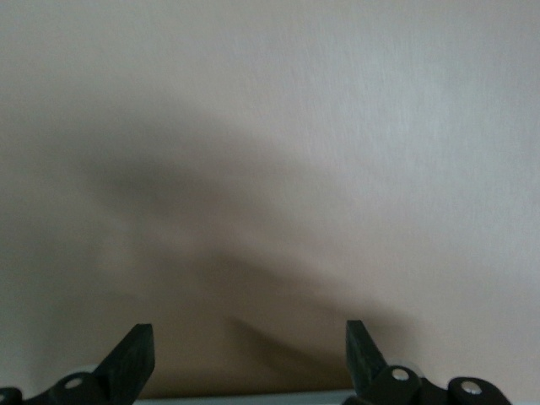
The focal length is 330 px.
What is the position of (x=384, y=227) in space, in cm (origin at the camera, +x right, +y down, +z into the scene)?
(6.2, 1.2, 18.3)

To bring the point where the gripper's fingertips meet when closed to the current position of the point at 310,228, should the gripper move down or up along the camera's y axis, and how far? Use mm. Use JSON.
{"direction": "up", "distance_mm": 50}

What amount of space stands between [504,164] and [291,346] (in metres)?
0.160

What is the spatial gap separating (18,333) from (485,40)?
31.4 cm

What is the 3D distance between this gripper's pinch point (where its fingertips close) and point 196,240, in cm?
5.9

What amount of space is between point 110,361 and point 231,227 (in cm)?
8.9

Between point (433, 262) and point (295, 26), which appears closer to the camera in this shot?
point (295, 26)

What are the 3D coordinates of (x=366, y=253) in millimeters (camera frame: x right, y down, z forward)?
(54, 27, 187)

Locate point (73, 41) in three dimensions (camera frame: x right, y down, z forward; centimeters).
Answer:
(-10.1, -8.4, 16.5)

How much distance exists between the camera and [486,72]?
163 millimetres

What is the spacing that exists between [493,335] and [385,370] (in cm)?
13.4

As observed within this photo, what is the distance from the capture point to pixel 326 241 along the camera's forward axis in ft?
0.609

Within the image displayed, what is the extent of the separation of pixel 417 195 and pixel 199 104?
0.127 metres

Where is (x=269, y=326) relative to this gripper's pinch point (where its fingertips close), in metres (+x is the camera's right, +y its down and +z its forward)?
(0.008, 0.011, 0.035)

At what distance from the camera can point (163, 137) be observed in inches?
6.87

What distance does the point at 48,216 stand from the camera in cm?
18.7

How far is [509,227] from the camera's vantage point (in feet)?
0.593

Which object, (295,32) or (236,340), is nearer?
(295,32)

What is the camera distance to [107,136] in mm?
175

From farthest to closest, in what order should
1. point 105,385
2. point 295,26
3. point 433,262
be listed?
point 433,262 → point 295,26 → point 105,385

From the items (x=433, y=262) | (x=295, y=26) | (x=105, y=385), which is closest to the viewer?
(x=105, y=385)

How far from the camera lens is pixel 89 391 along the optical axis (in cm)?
9.9

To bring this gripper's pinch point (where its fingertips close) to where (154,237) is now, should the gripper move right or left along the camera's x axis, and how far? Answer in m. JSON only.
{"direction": "left", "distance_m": 0.057}

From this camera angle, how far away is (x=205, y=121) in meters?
0.172

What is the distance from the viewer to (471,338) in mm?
198

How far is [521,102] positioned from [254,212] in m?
0.150

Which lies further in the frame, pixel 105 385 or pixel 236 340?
pixel 236 340
